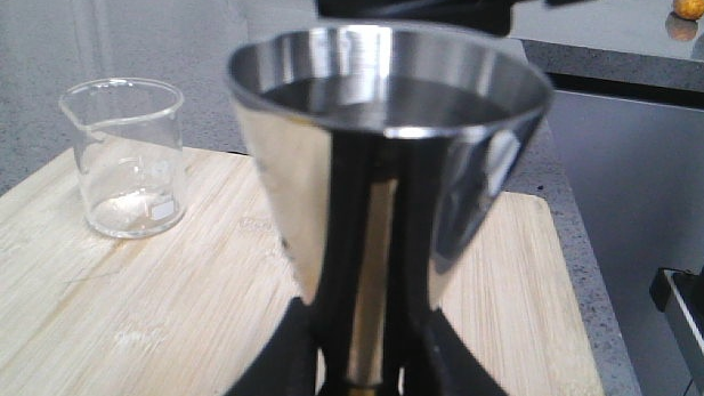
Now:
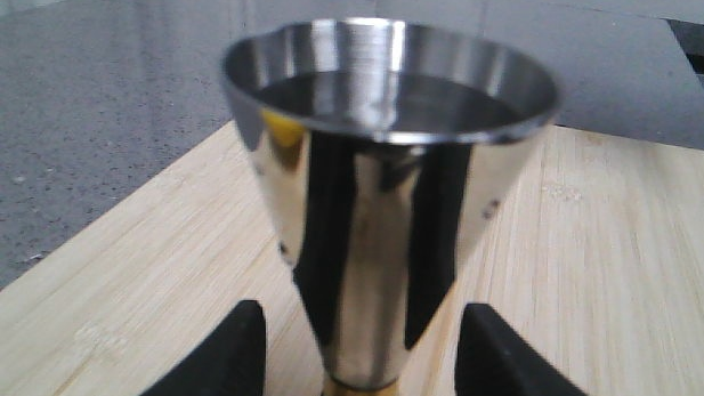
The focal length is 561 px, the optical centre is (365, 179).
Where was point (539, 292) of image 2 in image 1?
out of view
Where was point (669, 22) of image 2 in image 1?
[522, 42]
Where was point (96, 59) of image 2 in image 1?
out of view
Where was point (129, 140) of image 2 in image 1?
out of view
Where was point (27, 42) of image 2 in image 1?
out of view
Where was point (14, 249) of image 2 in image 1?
out of view
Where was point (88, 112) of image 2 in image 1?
out of view
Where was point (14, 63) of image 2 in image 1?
out of view
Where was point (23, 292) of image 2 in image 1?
out of view
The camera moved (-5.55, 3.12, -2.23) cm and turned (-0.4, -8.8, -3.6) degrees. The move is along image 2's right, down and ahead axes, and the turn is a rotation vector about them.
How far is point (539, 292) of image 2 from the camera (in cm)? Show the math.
Match in image 1: out of view, so can't triangulate
Depth by eye ≈ 21.4 cm
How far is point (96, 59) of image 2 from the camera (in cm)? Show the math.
Match in image 1: out of view, so can't triangulate
Depth by eye ≈ 45.0 cm
